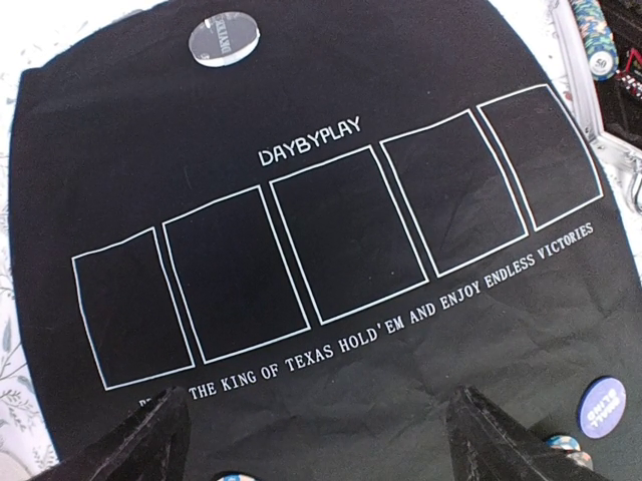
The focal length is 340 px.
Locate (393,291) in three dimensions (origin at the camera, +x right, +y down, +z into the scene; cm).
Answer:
(4.5, 3.2, 19.7)

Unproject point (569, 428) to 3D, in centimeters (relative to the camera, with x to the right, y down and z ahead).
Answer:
(17.7, 13.5, 16.9)

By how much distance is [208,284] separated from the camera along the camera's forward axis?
201 mm

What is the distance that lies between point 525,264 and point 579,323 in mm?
63

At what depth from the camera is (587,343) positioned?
0.18 m

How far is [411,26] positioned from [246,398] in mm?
301

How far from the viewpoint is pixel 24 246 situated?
0.21 metres

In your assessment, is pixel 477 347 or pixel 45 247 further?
pixel 45 247

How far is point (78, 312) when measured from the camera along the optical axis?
0.644ft

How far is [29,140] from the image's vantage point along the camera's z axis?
234 millimetres

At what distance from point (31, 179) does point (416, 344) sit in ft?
1.08

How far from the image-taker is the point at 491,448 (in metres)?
0.07

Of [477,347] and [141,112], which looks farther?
[141,112]

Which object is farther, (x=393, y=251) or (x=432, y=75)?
(x=432, y=75)

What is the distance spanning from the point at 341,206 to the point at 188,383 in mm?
146

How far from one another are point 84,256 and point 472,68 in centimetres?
32.1

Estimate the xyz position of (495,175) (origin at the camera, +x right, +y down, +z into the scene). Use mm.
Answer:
(118, -40, 206)

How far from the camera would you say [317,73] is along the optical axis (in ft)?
0.77

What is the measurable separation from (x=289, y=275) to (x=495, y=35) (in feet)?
0.85

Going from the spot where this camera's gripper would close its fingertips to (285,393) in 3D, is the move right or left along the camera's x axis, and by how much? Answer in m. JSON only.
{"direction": "left", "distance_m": 0.019}

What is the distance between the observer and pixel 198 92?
23.6 centimetres

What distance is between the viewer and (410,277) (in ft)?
0.65

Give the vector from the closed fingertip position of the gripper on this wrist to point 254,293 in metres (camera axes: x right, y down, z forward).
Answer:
(-0.038, -0.018, 0.106)

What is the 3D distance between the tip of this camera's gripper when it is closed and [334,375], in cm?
9.8

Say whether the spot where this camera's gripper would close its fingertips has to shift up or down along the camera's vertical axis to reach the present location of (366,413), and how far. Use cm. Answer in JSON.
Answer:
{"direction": "down", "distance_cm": 5.2}
